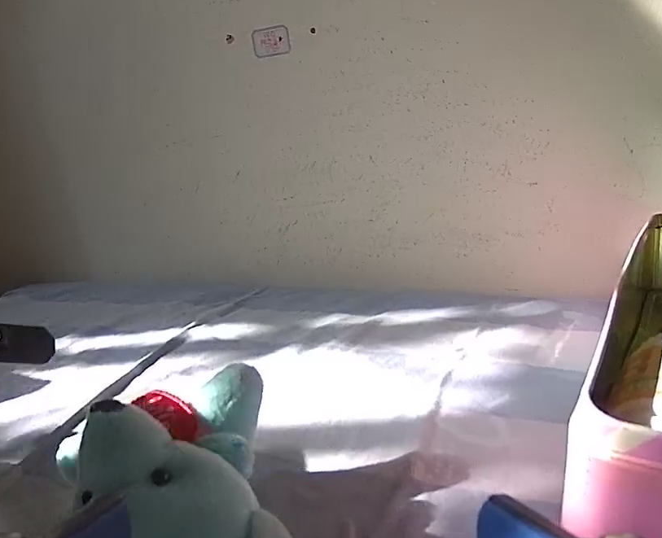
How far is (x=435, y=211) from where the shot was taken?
0.468 meters

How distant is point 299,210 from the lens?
51.9 cm

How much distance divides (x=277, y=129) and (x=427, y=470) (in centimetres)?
33.5

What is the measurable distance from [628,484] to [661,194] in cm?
31.0

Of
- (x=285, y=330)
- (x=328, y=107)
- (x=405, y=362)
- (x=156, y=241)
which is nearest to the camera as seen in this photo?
(x=405, y=362)

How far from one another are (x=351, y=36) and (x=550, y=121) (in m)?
0.162

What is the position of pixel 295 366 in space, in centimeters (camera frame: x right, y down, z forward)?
(-2.2, 6.0, 37.2)

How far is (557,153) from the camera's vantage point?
1.353ft

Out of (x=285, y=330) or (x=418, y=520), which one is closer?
(x=418, y=520)

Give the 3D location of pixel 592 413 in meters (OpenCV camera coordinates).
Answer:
(0.073, 0.038, 0.153)

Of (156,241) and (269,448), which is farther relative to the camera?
(156,241)

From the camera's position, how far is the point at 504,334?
38.1 centimetres

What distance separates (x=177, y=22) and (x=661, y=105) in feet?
1.315

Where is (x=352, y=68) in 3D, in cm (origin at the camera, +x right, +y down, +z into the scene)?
(1.8, -15.7, 45.5)

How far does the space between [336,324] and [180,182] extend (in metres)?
0.230

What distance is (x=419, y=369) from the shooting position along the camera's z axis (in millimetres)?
347

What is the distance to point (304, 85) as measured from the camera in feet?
1.568

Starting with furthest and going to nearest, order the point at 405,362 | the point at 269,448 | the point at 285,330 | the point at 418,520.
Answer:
the point at 285,330
the point at 405,362
the point at 269,448
the point at 418,520

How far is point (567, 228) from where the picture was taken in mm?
426

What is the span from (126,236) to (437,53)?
0.371m

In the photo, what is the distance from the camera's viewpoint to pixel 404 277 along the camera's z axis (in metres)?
0.499

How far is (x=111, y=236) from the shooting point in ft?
2.046
